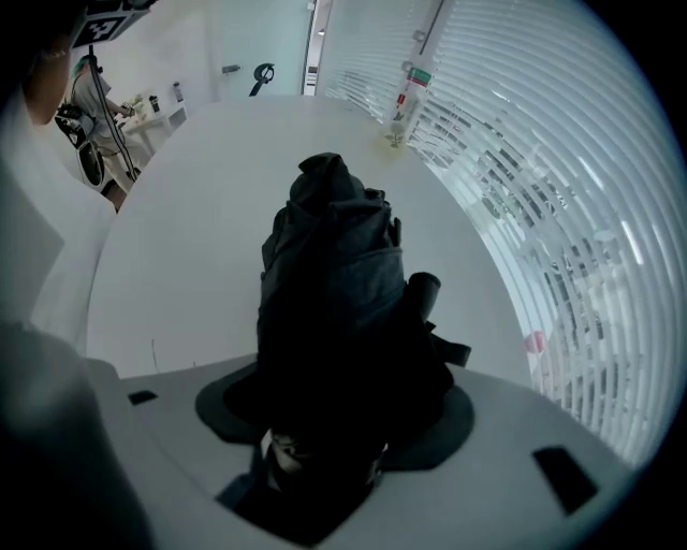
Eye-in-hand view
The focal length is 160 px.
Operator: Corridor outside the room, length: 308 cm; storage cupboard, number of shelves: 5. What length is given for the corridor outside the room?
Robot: The corridor's length is given as 308 cm.
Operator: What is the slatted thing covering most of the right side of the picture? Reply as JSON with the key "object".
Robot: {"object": "window blinds"}
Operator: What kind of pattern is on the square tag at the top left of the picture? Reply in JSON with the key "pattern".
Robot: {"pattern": "black and white blocky squares"}
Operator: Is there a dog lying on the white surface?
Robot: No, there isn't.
Operator: If you measured from the camera, would the point near (x=333, y=278) or the point at (x=404, y=161) be closer?
Robot: The point near (x=333, y=278) is nearer.
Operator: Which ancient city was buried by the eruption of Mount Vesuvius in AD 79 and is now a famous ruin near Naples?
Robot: Pompeii
